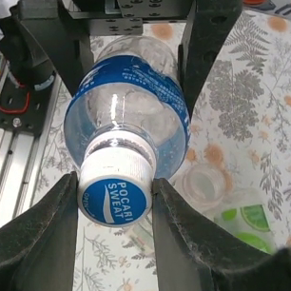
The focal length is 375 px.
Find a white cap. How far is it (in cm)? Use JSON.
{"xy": [116, 188], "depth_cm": 12.7}
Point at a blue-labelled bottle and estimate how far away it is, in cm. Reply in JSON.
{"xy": [133, 106], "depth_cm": 17.2}
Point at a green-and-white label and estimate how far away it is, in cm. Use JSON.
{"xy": [247, 222], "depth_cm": 46.9}
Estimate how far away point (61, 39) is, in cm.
20.1
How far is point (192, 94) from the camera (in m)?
0.235
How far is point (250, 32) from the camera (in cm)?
69.8
